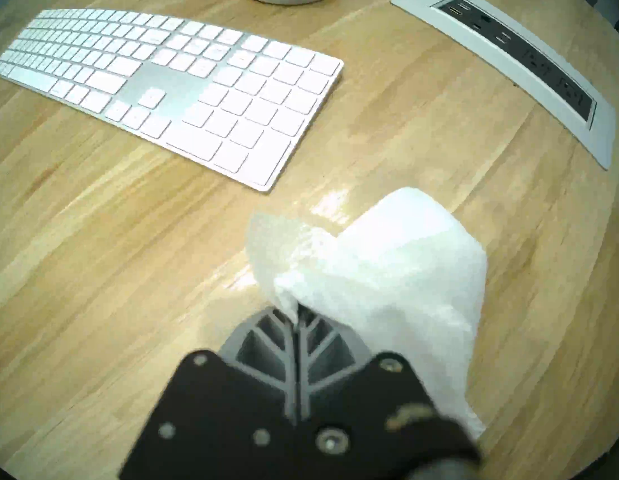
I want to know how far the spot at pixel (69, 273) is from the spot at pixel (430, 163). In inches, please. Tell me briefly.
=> Straight line: 8.9 in.
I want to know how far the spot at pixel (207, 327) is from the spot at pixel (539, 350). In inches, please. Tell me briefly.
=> Straight line: 7.1 in.
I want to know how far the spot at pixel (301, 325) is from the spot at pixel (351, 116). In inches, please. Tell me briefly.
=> Straight line: 5.5 in.
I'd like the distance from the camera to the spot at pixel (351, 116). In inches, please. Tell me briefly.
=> Close to 6.9 in.
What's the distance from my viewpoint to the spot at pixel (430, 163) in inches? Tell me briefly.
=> Approximately 6.5 in.
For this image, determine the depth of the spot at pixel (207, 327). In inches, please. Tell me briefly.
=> It's 5.2 in away.
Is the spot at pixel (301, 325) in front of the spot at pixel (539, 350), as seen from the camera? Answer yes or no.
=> yes
